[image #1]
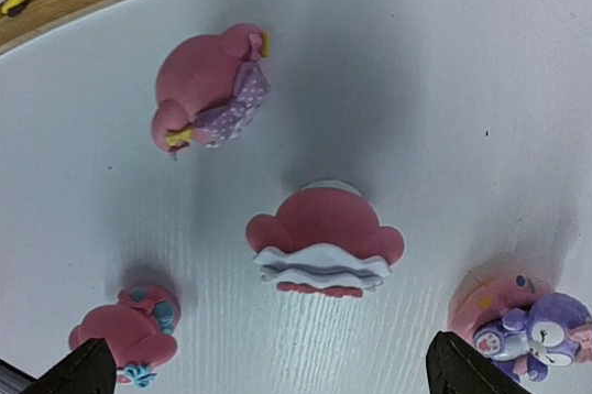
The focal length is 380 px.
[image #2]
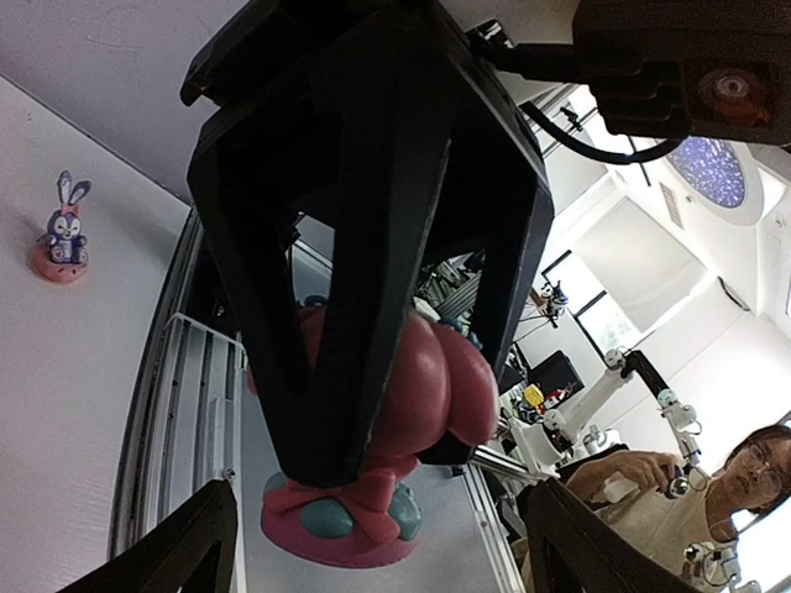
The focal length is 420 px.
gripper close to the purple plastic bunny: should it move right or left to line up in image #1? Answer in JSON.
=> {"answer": "right"}
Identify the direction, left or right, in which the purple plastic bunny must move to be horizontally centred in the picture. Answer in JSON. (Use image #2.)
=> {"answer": "right"}
